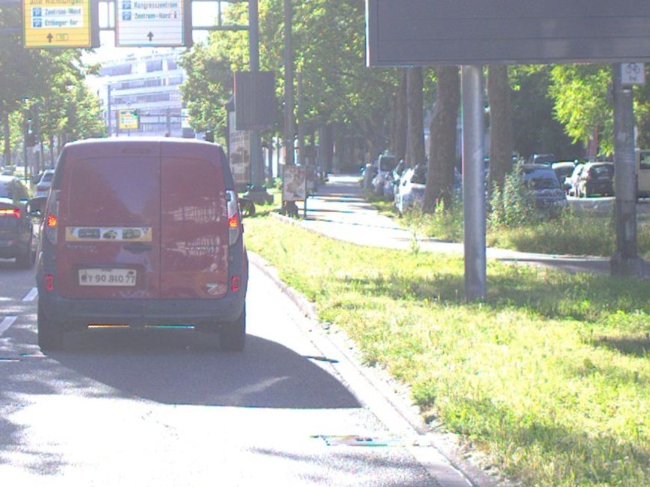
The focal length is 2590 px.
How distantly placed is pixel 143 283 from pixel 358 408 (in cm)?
384

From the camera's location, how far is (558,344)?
19869mm

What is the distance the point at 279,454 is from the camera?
14395mm

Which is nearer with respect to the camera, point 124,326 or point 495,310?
point 124,326

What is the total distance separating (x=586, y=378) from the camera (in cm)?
1714

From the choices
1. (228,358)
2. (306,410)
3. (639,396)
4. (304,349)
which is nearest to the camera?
(639,396)

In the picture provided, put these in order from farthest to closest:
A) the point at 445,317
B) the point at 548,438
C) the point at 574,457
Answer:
the point at 445,317
the point at 548,438
the point at 574,457

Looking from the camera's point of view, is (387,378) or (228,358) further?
(228,358)

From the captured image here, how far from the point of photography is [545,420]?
14645mm

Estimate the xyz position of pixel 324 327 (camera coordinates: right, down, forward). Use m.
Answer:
(-0.01, 0.80, 24.85)

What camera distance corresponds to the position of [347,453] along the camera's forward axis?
14.6 m

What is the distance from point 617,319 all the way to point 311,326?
11.3ft

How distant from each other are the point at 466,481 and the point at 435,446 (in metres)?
1.69

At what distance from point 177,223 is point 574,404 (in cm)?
560

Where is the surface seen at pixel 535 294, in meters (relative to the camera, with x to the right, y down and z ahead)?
(2.17, 0.52, 26.80)

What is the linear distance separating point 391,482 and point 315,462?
852 millimetres

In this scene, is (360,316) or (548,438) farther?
(360,316)

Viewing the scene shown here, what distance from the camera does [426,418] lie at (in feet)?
53.8

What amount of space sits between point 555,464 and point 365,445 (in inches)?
100.0

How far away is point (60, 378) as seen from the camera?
19.0 m

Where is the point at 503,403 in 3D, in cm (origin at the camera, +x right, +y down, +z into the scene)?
(107, 96, 1566)

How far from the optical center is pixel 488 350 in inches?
769

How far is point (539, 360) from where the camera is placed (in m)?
18.5
